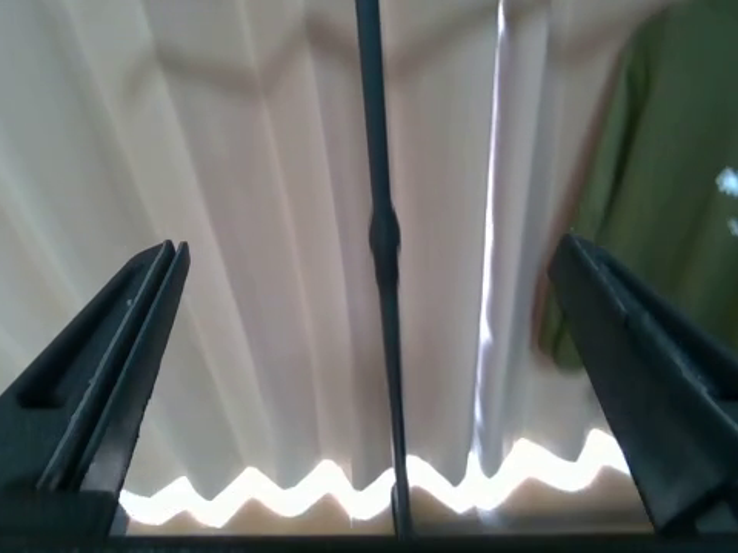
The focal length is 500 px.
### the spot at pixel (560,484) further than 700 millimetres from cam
yes

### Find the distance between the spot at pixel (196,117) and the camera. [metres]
roughly 0.580 metres

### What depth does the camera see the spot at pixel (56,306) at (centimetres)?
roughly 75.2 centimetres

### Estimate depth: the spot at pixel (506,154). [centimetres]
roughly 63.2 centimetres

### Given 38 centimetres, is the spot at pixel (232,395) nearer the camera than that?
no

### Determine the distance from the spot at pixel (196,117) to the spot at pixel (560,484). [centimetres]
roughly 102.1 centimetres

